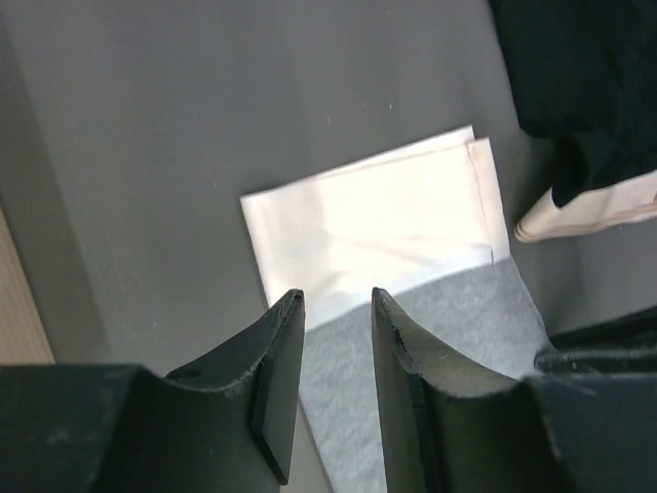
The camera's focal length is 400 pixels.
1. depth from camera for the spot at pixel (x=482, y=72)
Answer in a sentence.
Looking through the camera, the spot at pixel (x=482, y=72) is about 23.6 centimetres away.
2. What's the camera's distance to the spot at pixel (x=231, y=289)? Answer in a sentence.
The camera is separated from the spot at pixel (x=231, y=289) by 20.7 centimetres.
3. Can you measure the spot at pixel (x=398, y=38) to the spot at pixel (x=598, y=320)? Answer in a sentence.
distance from the spot at pixel (x=398, y=38) to the spot at pixel (x=598, y=320) is roughly 24.3 centimetres
